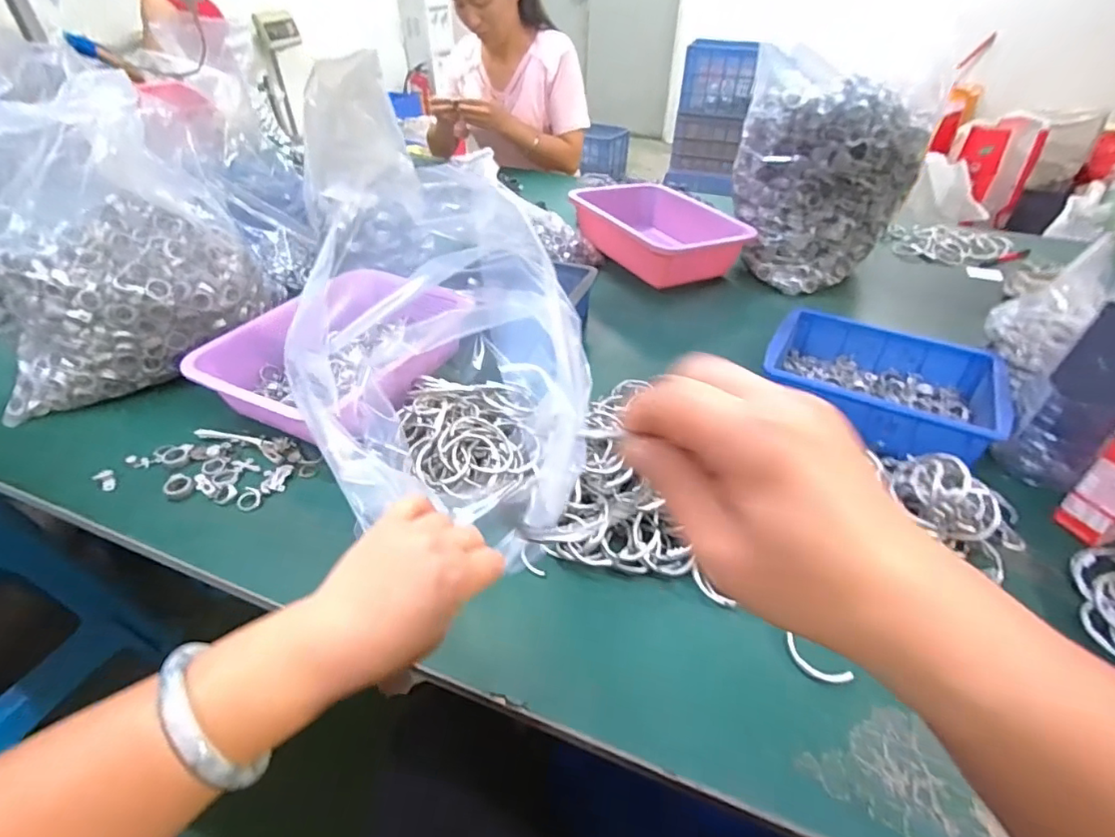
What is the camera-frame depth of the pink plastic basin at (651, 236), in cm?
97.6
